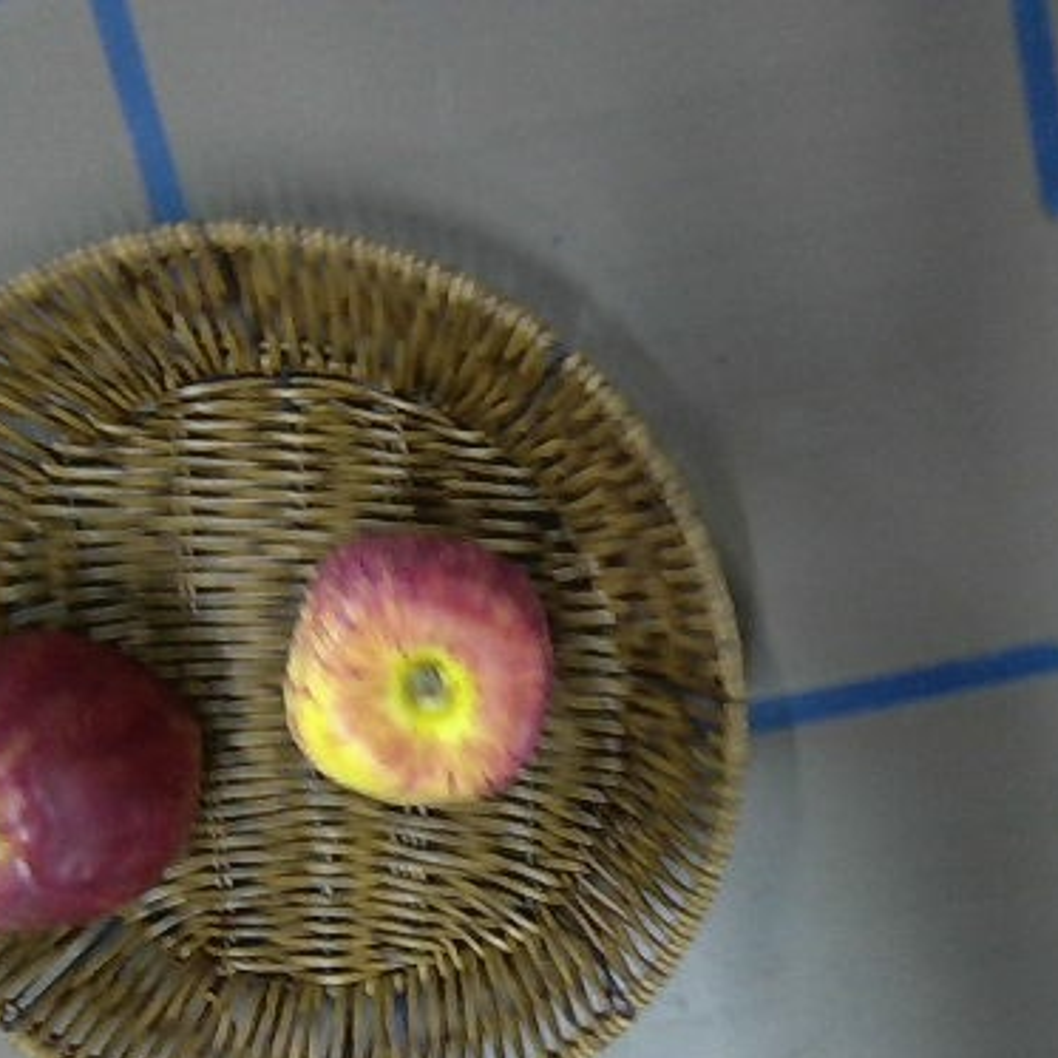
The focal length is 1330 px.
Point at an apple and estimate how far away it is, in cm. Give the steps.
Position in the image: (421, 665)
Opposite edges: (418, 534), (418, 804)
Size in pixels = 804 - 534 = 270 px
Real size ≈ 6.8 cm
Distance = focal length * real size / size in pixels = 1330 * 6.8 / 270 = 33.5 cm
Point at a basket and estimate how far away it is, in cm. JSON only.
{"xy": [123, 455], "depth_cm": 37.4}
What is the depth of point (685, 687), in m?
0.375
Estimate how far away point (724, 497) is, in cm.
38.2
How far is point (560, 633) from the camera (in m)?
0.388
